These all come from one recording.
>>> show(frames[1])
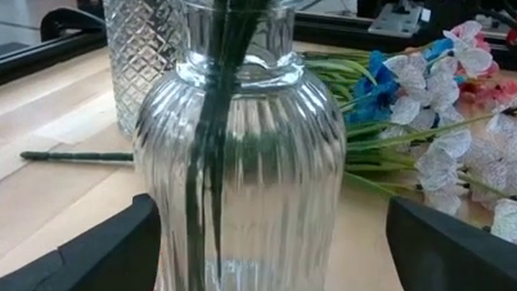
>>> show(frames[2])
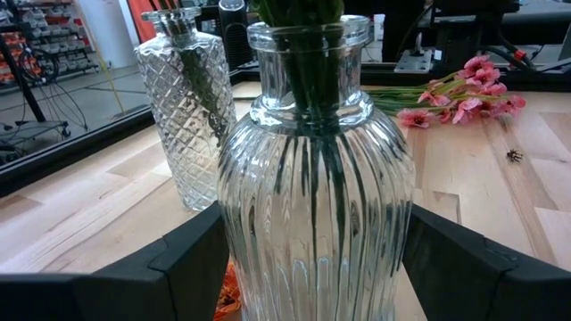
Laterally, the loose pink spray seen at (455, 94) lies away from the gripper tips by eighteen centimetres right.
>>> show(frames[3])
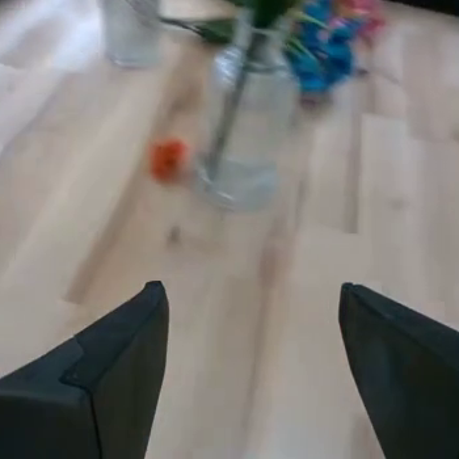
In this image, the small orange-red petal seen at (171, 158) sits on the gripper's left.
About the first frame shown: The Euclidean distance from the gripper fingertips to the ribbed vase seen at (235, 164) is three centimetres.
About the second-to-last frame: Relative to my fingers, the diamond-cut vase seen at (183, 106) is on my left.
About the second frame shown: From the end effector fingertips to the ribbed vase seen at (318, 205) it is four centimetres.
